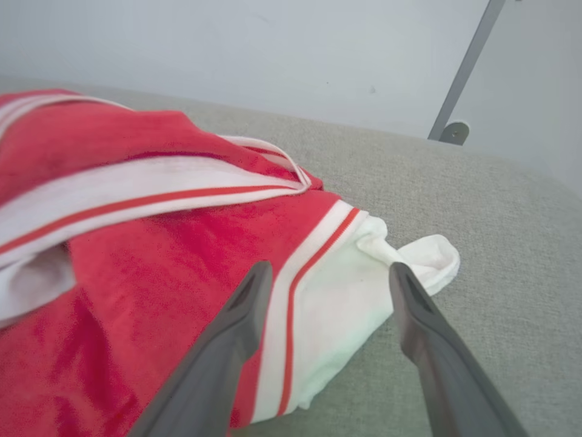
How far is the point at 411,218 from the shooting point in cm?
21.8

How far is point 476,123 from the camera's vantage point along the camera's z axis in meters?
0.426

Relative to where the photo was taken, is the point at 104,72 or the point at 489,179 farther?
the point at 104,72

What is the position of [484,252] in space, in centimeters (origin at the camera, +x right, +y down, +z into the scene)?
(13.9, 2.4, 20.2)

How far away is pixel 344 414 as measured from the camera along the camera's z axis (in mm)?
142

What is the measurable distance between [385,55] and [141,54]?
1.081 ft

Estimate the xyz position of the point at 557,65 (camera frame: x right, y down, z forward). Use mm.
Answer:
(342, -198, 339)

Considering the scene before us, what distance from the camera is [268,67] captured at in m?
0.411

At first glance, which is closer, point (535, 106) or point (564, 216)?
point (564, 216)

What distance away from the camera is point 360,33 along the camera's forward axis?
1.164 ft

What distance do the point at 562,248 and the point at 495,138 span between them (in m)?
0.301

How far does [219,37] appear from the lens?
39.0 centimetres

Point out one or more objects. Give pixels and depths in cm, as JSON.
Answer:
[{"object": "metal post", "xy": [466, 66], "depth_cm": 36.5}, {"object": "garment", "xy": [151, 243], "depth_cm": 13.2}]

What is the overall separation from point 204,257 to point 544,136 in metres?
0.536

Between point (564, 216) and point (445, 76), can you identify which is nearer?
point (564, 216)

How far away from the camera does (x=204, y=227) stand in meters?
0.146

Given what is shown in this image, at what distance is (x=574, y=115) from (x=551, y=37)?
5.36 inches

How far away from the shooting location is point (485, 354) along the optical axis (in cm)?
15.9
